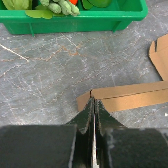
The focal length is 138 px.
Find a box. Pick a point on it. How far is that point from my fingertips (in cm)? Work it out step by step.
Where the fingertips would meet: pixel (94, 102), depth ≈ 14.9 cm
Box: pixel (136, 96), depth ≈ 16.1 cm
Forward = object depth - fingertip depth = 16.1 - 14.9 = 1.2 cm
Right of the fingertips ≈ 4.9 cm
Down from the fingertips ≈ -0.5 cm
Straight-line distance = sqrt(forward^2 + right^2 + down^2) = sqrt(1.2^2 + 4.9^2 + (-0.5)^2) = 5.1 cm
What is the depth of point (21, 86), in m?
0.210
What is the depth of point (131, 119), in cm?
25.1
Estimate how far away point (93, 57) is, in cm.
25.7
